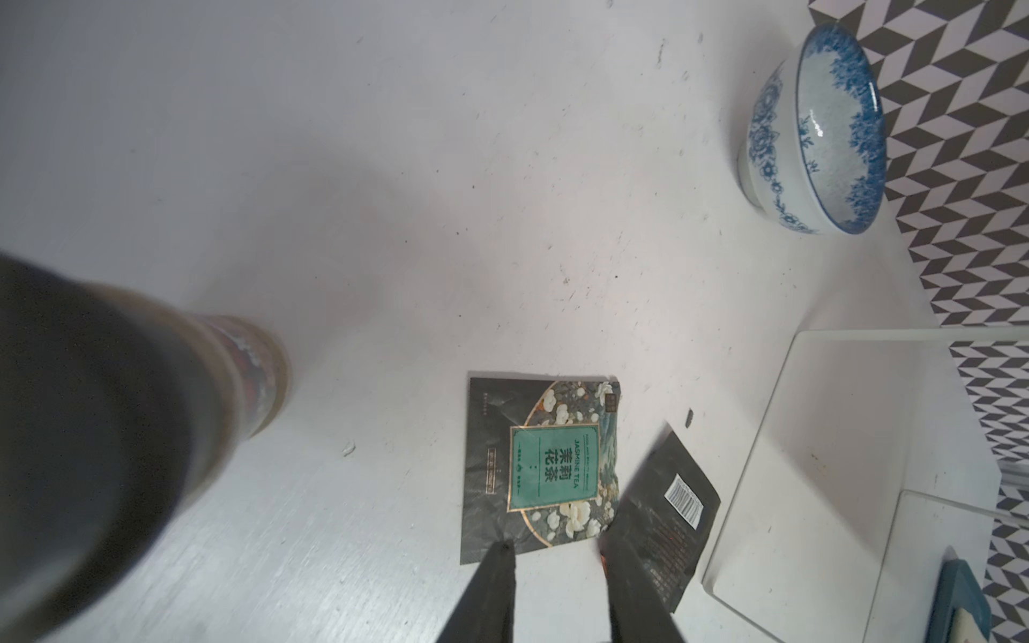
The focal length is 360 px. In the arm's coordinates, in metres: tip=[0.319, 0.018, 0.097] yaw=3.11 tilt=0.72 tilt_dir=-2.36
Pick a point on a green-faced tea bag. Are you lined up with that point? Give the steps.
Green-faced tea bag: pixel (557, 463)
Spot straight below the gripper: (446, 463)
Offset right in the image ~ 0.058 m
Offset up in the image ~ -0.007 m
Image right, in the arm's axes = (cos(yaw), sin(yaw)) = (cos(3.11), sin(3.11)) = (-1.000, 0.032)
Image up, in the arm's axes = (-sin(yaw), cos(yaw)) = (-0.032, -1.000)
Move = offset right * image right + offset up * image up = 0.058 * (-1.000, 0.032) + (-0.007) * (-0.032, -1.000) = (-0.058, 0.009) m
Target = tip + move = (0.319, 0.018) + (-0.058, 0.009) = (0.261, 0.027) m
Distance to move = sqrt((-0.058)**2 + 0.009**2) = 0.059 m
Lined up (within 0.02 m)? 0.059 >= 0.02, so no
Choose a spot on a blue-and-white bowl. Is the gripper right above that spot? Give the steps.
Blue-and-white bowl: pixel (813, 128)
Spot straight below the gripper: (446, 463)
Offset right in the image ~ 0.245 m
Offset up in the image ~ 0.196 m
Image right, in the arm's axes = (cos(yaw), sin(yaw)) = (cos(3.11), sin(3.11)) = (-1.000, 0.032)
Image up, in the arm's axes = (-sin(yaw), cos(yaw)) = (-0.032, -1.000)
Move = offset right * image right + offset up * image up = 0.245 * (-1.000, 0.032) + 0.196 * (-0.032, -1.000) = (-0.251, -0.188) m
Target = tip + move = (0.319, 0.018) + (-0.251, -0.188) = (0.068, -0.170) m
Distance to move = sqrt((-0.251)**2 + (-0.188)**2) = 0.314 m
Lined up (within 0.02 m)? 0.314 >= 0.02, so no
